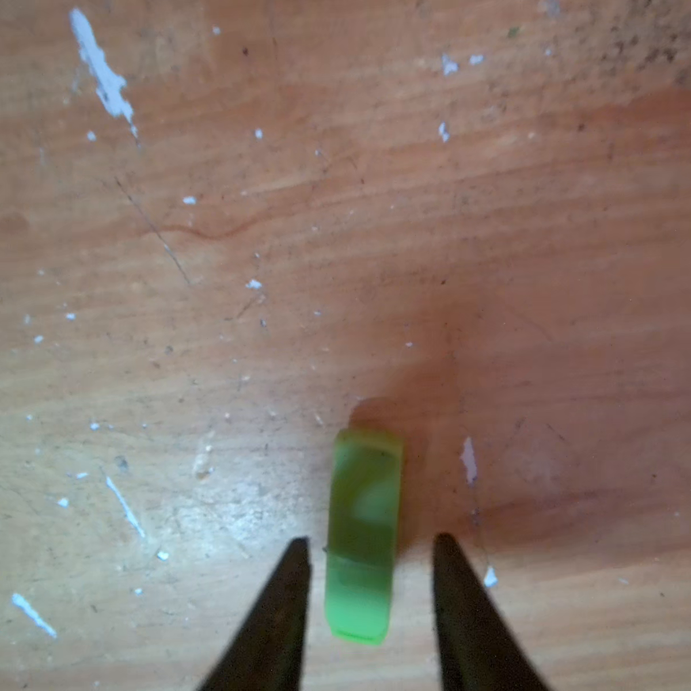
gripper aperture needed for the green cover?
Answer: 1.8cm
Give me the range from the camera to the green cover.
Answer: 10.4cm
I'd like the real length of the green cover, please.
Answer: 5.6cm
